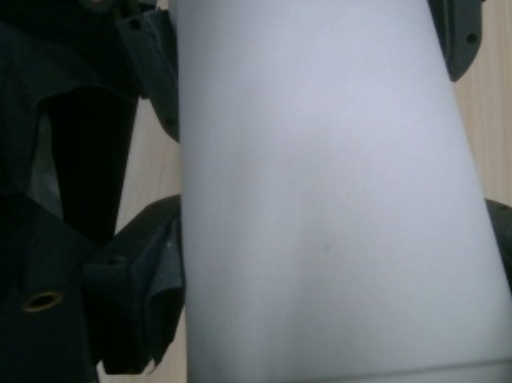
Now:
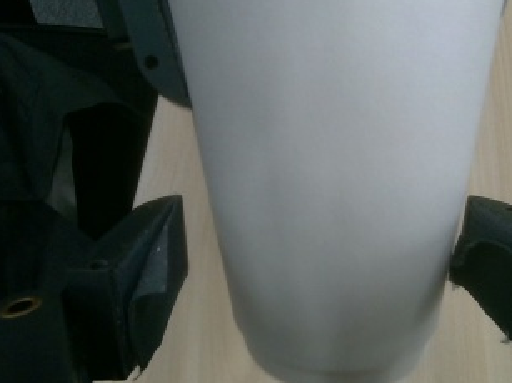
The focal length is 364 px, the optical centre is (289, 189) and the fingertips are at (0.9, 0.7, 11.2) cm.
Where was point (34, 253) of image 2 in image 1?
[18, 249]
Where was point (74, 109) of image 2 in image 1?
[49, 93]
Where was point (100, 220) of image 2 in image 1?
[87, 212]
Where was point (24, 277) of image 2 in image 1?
[8, 274]
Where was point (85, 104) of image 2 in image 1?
[62, 87]
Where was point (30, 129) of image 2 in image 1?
[3, 114]
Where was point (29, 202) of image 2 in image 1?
[8, 196]
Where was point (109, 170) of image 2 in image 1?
[92, 157]
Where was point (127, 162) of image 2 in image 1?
[111, 147]
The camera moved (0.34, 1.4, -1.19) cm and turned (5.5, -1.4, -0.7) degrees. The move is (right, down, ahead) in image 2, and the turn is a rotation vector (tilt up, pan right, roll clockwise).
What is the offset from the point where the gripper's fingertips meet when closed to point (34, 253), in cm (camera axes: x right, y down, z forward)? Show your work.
Same point in image 1: (18, 249)
Lens distortion: small
Corrected for the turn = (18, 249) rotated by (-5.5, 1.4, 0.7) degrees = (25, 281)
Parallax in y = 281 - 253 = 28 px
Pixels from centre = 281 - 189 = 92 px
Depth = (focal length * move down - pixels from centre * move ahead) / parallax = (364 * 1.4 - 92 * (-1.19)) / 28 = (509.6 - (-109.48)) / 28 = 619.08 / 28 = 22.1 cm
Right of the camera: about -15.7 cm
Down from the camera: about 3.9 cm
From the fingertips = (right, down, depth) - fingertips = (-15.7, 3.9, 22.1) - (0.9, 0.7, 11.2) = (-16.6, 3.2, 10.9) cm
Is that point where the fingertips would close? no
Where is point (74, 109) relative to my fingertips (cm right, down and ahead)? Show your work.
Same point in image 1: (49, 93)
Lens distortion: small
Corrected for the turn = (49, 93) rotated by (-5.5, 1.4, 0.7) degrees = (67, 128)
Parallax in y = 128 - 109 = 19 px
Pixels from centre = 128 - 189 = -61 px
Depth = (focal length * move down - pixels from centre * move ahead) / parallax = (364 * 1.4 - (-61) * (-1.19)) / 19 = (509.6 - 72.59) / 19 = 437.01 / 19 = 23.0 cm
Right of the camera: about -13.7 cm
Down from the camera: about -5.2 cm
From the fingertips = (right, down, depth) - fingertips = (-13.7, -5.2, 23.0) - (0.9, 0.7, 11.2) = (-14.6, -5.9, 11.8) cm
Is that point where the fingertips would close? no
